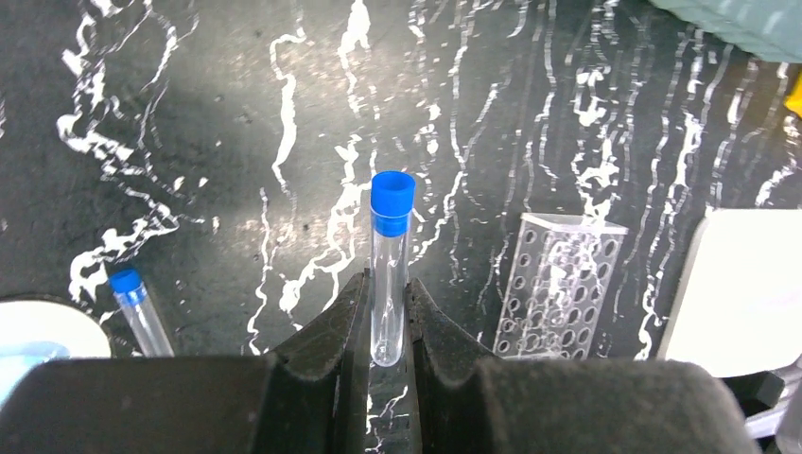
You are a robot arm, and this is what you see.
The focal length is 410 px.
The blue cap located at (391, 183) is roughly 1.2 cm across.
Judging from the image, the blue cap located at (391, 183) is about 1.9 cm long.
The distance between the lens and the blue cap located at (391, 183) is 11.5 cm.
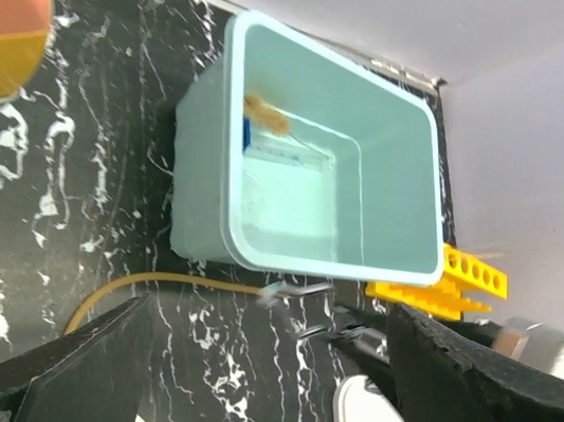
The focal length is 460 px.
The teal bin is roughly 29.8 cm across.
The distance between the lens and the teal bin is 59.0 cm.
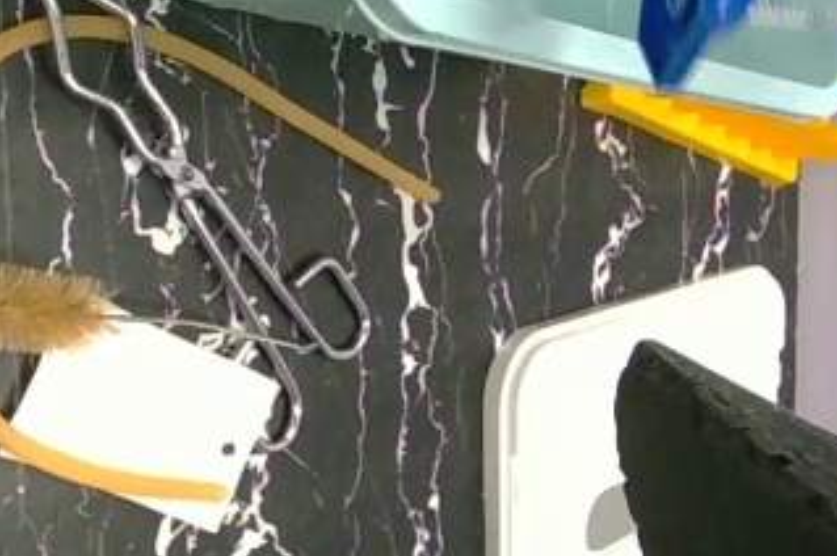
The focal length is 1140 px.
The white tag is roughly 4.8 cm across.
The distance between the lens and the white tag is 39.5 cm.
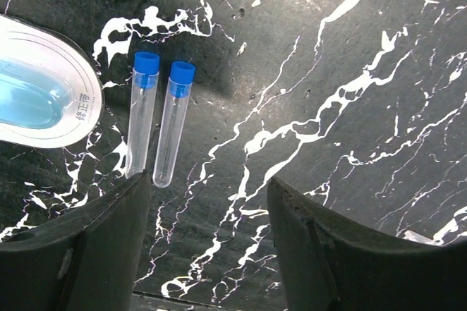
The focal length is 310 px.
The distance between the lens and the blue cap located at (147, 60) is 15.2 cm.
